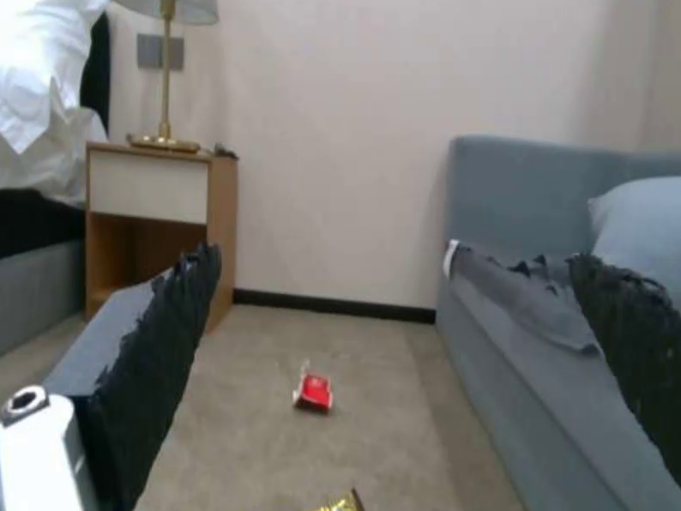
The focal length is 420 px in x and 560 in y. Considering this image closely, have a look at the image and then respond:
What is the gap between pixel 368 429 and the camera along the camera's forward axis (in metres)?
0.966

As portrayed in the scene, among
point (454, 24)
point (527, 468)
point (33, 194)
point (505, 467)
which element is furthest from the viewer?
point (454, 24)

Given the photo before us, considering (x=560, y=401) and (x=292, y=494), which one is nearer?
(x=560, y=401)

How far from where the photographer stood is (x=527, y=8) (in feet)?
5.142

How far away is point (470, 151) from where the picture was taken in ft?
4.955

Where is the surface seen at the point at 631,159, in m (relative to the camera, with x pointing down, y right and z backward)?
(-0.263, 1.066, -1.466)

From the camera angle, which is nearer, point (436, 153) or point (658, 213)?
point (658, 213)

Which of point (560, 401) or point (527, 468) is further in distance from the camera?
point (527, 468)

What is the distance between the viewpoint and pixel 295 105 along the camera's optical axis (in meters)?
1.639

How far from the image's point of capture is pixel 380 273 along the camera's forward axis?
168.2cm

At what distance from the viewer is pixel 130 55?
1.633 metres

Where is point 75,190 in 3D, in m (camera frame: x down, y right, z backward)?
(-0.152, -0.830, -1.333)

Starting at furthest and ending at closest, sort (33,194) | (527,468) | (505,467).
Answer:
(33,194), (505,467), (527,468)

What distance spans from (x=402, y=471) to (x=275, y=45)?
4.215 feet

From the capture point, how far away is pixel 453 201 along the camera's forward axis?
4.994 feet

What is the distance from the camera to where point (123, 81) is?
1641mm

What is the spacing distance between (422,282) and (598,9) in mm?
1040

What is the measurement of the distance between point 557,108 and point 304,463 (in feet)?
4.647

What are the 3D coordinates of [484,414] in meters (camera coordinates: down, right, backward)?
(0.294, 0.354, -1.002)

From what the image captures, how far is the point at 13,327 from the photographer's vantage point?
1126 mm

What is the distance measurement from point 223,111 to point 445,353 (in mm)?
1088

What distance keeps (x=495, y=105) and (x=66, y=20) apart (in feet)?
5.127

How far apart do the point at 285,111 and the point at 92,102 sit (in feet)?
2.315
